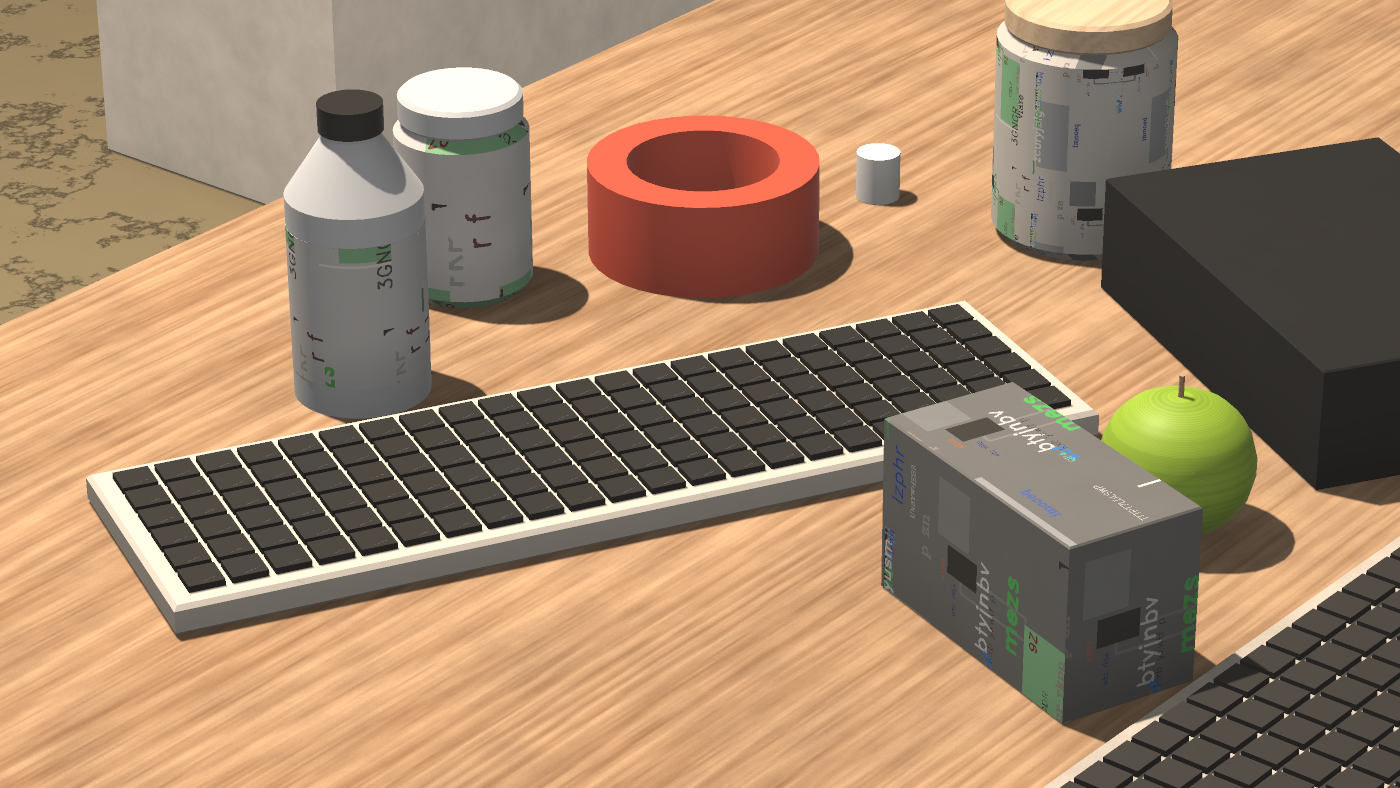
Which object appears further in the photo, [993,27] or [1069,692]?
[993,27]

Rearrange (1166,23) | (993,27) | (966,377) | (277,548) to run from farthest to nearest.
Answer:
(993,27) > (1166,23) > (966,377) > (277,548)

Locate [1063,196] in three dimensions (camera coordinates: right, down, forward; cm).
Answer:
(17.8, -9.7, 194.8)

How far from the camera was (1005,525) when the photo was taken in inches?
62.10

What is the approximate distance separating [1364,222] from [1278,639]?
1.076 feet

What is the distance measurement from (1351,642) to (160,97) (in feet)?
9.748

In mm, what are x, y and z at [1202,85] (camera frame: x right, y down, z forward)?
(275, -169, 2171)

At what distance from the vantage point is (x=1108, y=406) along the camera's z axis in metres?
1.826

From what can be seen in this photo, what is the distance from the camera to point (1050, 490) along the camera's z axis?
5.191ft

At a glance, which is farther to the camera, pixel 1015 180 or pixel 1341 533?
pixel 1015 180

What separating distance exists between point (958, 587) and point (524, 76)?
289.7 centimetres

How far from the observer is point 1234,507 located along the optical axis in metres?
1.693

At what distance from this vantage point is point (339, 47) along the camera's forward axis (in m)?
4.207

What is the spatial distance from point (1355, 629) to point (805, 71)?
2.219 ft

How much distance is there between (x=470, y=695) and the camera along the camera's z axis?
1.599 m

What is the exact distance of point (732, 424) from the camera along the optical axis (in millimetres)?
1775

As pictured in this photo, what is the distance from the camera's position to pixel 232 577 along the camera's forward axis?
165.1 cm
